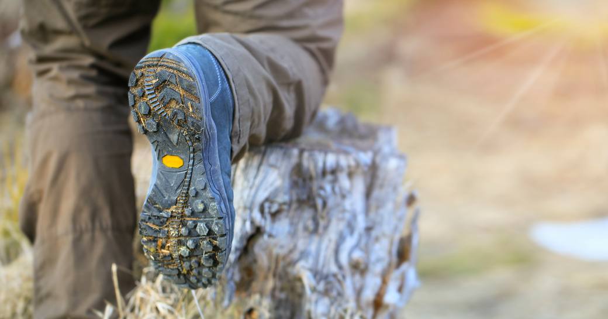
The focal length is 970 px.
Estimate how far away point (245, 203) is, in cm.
144.4
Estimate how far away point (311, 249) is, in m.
1.462
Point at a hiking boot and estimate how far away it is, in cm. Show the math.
Location: (185, 163)
Endpoints: (179, 45), (192, 287)
Apparent size = sqrt((192 - 179)^2 + (287 - 45)^2) = 242 px
Real size ≈ 29.0 cm
Distance from the camera = focal length * real size / apparent size = 970 * 29.0 / 242 = 116.2 cm
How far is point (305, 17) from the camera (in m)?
1.421
